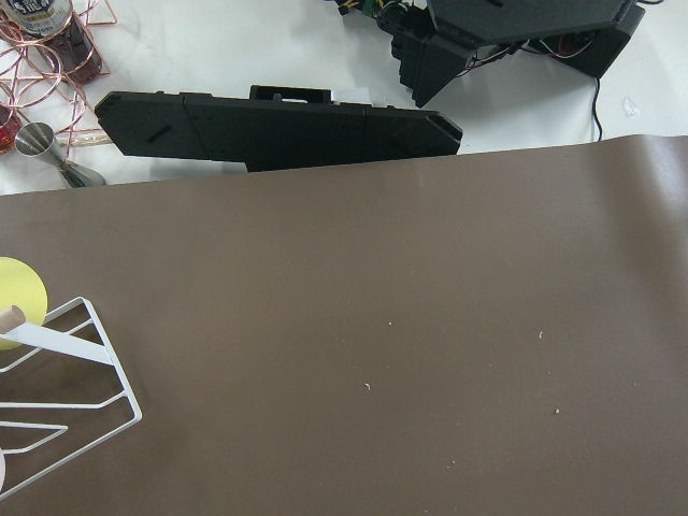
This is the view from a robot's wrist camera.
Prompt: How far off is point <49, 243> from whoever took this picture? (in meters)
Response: Around 0.504 m.

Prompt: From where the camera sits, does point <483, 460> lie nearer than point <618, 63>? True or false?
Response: true

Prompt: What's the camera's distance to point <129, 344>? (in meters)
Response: Somewhere near 0.476 m.

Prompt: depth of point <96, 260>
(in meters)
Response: Point <96, 260> sits about 0.500 m away.

